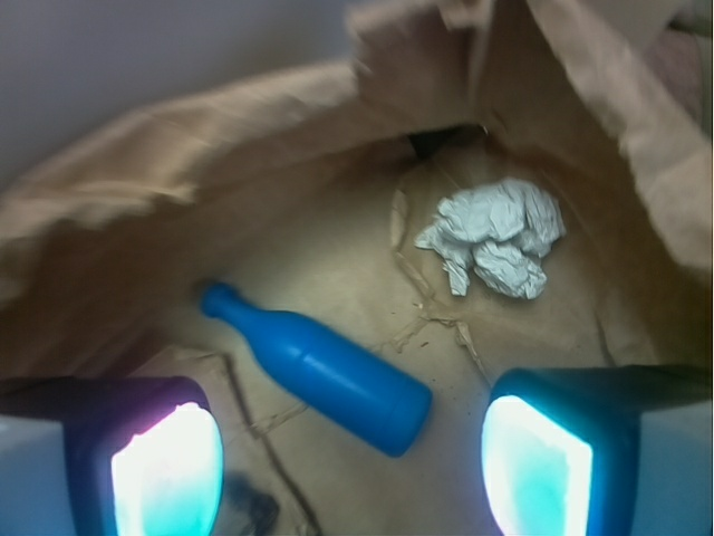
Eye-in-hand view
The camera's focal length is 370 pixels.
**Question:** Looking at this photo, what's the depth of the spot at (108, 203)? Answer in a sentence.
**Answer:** I'd say 0.092 meters.

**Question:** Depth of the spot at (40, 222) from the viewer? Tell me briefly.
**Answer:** Depth: 0.084 meters.

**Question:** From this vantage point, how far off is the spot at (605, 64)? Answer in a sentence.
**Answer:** Its depth is about 0.082 meters.

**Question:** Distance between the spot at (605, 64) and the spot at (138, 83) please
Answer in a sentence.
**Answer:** That's roughly 0.137 meters.

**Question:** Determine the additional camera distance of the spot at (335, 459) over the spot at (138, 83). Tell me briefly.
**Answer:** Estimated 0.046 meters.

